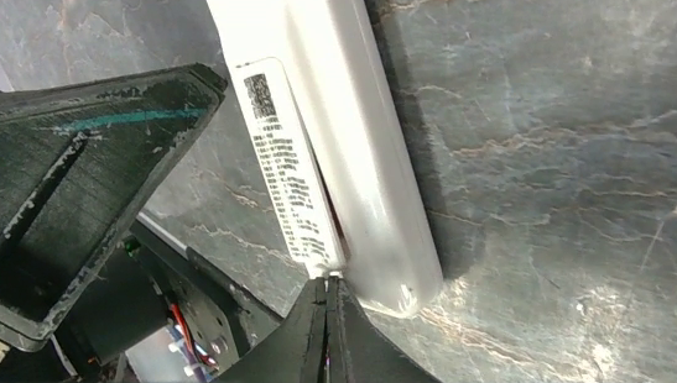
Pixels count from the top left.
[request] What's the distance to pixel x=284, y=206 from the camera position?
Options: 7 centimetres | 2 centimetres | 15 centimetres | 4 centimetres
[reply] 15 centimetres
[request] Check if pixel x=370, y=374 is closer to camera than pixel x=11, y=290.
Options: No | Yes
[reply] Yes
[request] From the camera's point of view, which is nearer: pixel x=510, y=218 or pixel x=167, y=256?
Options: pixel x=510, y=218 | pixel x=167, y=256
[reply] pixel x=510, y=218
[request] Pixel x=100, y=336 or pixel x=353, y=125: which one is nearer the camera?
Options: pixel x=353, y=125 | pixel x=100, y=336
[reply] pixel x=353, y=125
